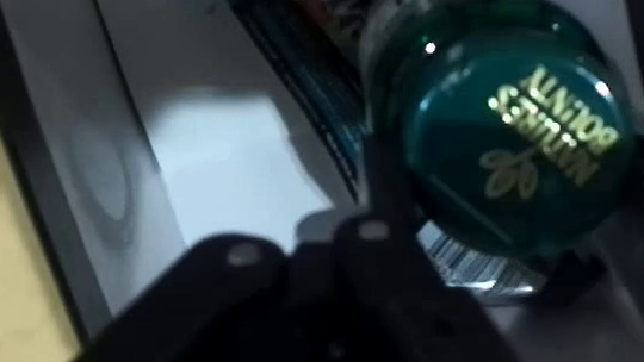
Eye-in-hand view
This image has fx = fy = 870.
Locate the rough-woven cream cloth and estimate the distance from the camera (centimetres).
This photo doesn't show any rough-woven cream cloth.
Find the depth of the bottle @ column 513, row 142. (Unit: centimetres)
The distance from the camera to the bottle @ column 513, row 142 comes out to 15.1 centimeters.
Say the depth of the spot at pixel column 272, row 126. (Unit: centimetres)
The camera sees the spot at pixel column 272, row 126 at a depth of 26.2 centimeters.
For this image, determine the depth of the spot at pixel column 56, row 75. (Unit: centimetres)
Seen from the camera, the spot at pixel column 56, row 75 lies at a depth of 18.7 centimeters.
